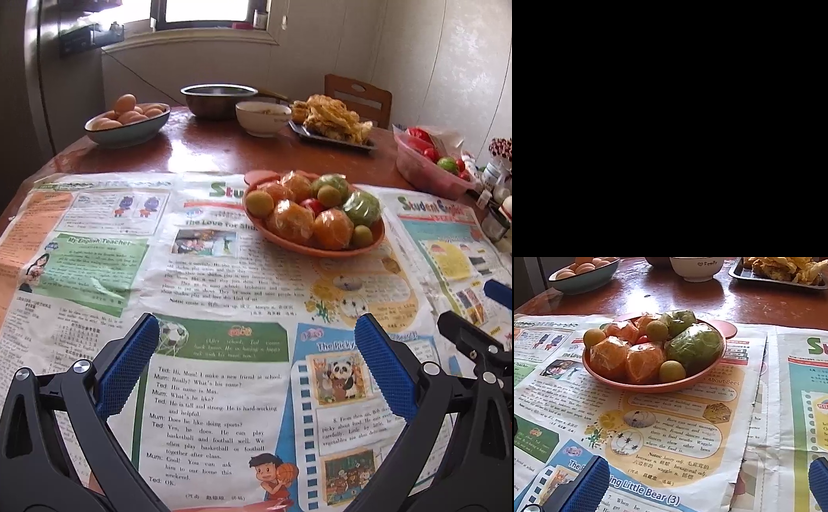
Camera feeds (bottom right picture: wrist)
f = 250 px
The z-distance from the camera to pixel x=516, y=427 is 13.9 cm.
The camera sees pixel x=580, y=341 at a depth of 33.5 cm.
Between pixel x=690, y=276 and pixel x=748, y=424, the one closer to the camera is pixel x=748, y=424.
